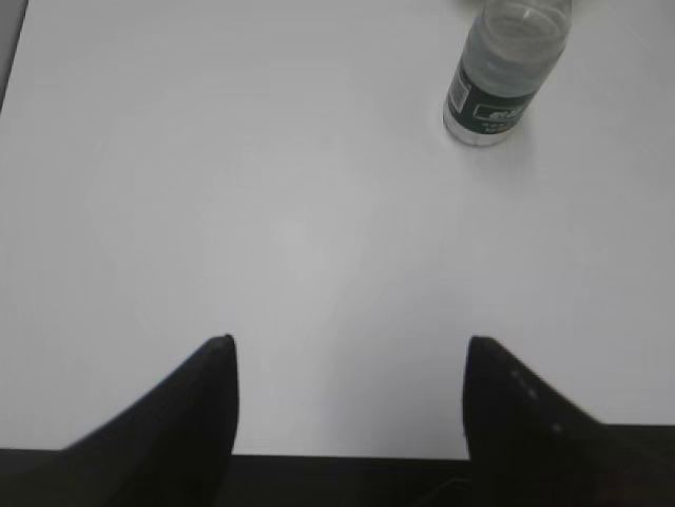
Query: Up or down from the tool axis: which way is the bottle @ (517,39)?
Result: up
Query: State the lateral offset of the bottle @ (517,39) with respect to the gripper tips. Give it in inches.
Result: right: 3.9 inches
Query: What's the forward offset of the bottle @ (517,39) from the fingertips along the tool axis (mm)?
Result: 223 millimeters
